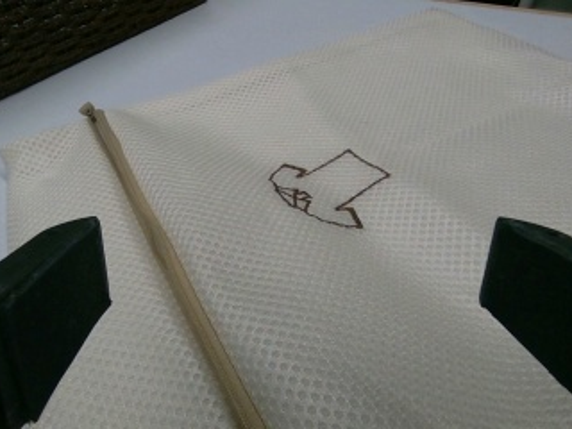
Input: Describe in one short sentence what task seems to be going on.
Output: The gripper seems to be approaching a white mesh bag, perhaps to handle it or its zipper.
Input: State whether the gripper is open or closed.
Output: It is open.
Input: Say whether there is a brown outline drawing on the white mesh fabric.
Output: Yes, there is a brown outline drawing on the mesh.
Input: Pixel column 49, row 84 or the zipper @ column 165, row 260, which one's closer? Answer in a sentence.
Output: The zipper @ column 165, row 260 is closer to the camera.
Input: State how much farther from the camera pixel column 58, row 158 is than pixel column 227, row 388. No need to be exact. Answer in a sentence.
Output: It's 10 centimetres deeper.
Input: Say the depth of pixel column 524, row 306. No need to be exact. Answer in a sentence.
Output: It's roughly 8 centimetres from the lens.
